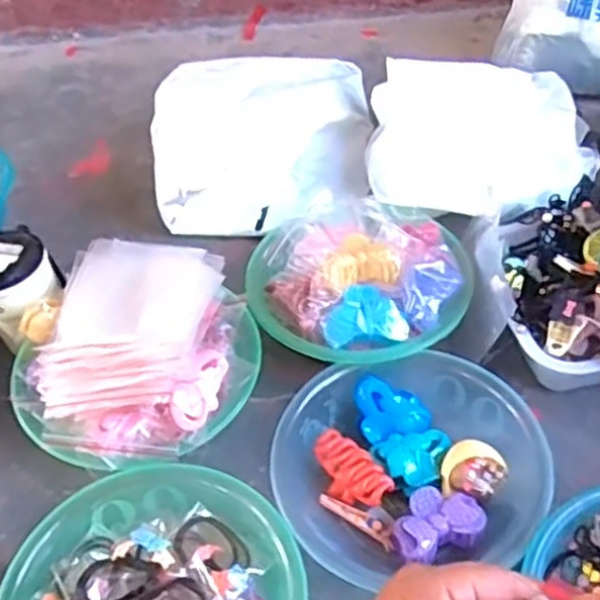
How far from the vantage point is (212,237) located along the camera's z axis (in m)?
0.94

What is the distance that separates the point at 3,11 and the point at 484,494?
3.825 feet

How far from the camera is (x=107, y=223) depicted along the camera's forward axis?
1019 millimetres

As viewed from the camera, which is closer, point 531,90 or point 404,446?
point 404,446

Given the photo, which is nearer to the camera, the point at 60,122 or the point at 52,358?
the point at 52,358

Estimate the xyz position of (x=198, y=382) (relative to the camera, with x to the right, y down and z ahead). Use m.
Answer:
(-0.093, 0.076, 0.680)

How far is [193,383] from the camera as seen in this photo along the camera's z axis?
67.7 cm

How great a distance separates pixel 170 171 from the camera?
97.2 cm

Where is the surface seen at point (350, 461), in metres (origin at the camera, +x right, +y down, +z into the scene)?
(0.046, 0.148, 0.677)

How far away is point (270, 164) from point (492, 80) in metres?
0.32

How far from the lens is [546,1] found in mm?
1108

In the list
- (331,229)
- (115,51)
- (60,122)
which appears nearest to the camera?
(331,229)

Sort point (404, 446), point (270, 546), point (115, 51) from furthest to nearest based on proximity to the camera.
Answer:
point (115, 51) → point (404, 446) → point (270, 546)

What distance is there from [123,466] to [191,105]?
542mm

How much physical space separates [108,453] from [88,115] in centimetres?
68.6

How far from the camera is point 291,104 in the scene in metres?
1.01

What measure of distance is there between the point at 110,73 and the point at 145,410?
779 millimetres

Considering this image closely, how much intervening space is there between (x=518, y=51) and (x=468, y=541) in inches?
31.18

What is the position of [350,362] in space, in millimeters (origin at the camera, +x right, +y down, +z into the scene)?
(49, 61, 728)

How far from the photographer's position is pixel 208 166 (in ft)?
3.20

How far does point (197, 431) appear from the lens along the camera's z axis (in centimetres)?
67.3

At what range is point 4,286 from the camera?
741 millimetres

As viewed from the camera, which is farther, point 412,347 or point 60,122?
point 60,122
